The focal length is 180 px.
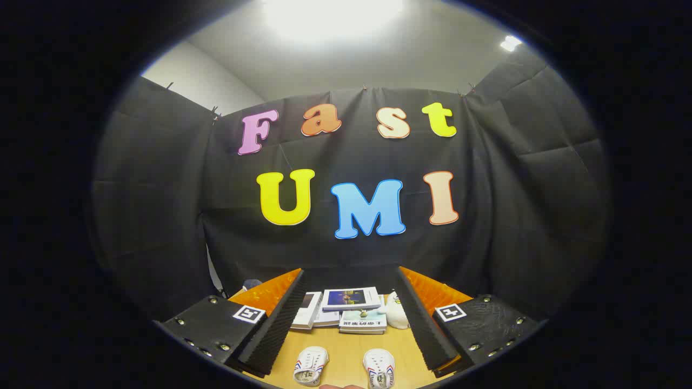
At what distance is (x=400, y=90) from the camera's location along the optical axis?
0.860 metres

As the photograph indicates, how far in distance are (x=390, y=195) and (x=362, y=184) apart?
14.8 centimetres

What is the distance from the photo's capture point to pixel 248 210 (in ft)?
2.893

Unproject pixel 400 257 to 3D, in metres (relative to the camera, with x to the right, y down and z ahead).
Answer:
(0.237, 0.320, 0.814)

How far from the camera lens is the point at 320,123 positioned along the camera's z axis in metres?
0.893

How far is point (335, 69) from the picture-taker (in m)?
1.600

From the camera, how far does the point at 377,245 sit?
828 mm

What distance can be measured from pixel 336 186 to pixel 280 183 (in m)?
0.304

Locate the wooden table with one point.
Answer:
(346, 348)

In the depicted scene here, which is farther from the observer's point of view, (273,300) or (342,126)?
(342,126)

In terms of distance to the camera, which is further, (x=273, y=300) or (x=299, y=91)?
(x=299, y=91)

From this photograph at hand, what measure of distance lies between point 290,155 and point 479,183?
3.342 feet

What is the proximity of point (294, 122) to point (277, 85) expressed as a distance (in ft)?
5.327

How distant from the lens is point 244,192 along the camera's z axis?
0.891 meters

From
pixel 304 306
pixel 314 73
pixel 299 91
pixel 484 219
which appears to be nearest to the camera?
pixel 304 306

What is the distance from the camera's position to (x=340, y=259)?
32.92 inches

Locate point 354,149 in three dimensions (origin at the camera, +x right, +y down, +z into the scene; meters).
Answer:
(0.013, -0.303, 0.862)

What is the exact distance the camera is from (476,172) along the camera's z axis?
75.0 centimetres
